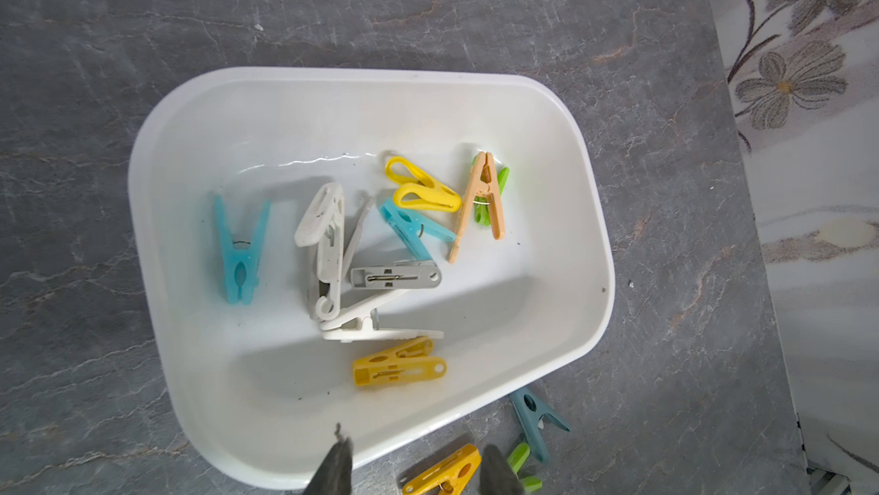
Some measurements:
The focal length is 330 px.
Looking down the gripper's axis, how far ahead of the tips is the white storage box near (264, 130)?
A: 118 mm
B: 177 mm
A: 118 mm
Is the white storage box near (264, 130) on the gripper's right or left side?
A: right
B: left
B: left
